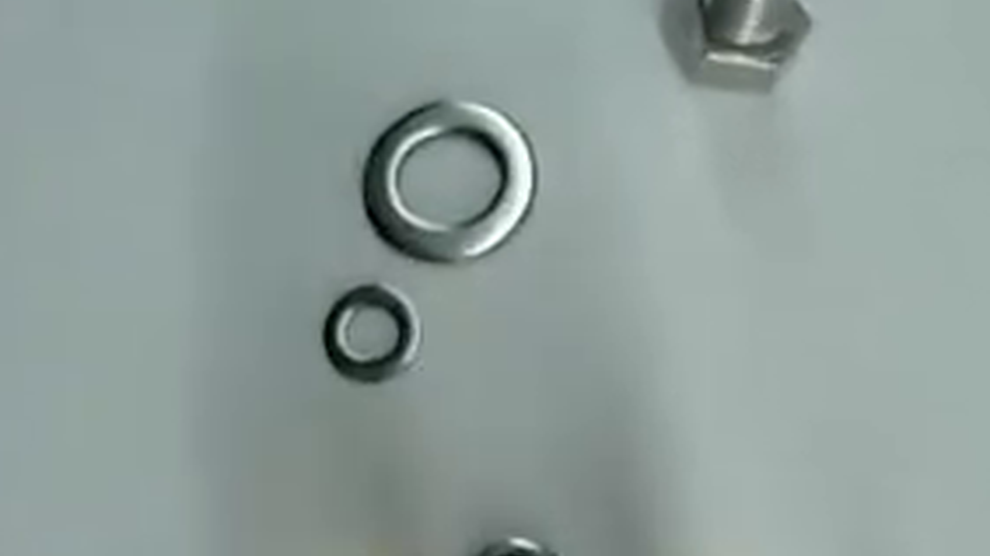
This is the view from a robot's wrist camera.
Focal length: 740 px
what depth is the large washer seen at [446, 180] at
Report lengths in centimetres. About 15.0 cm.
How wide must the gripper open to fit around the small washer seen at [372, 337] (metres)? About 0.019 m.
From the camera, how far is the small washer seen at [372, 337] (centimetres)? About 14.1 cm.
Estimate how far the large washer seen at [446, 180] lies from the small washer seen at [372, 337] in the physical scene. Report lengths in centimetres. About 3.5 cm.
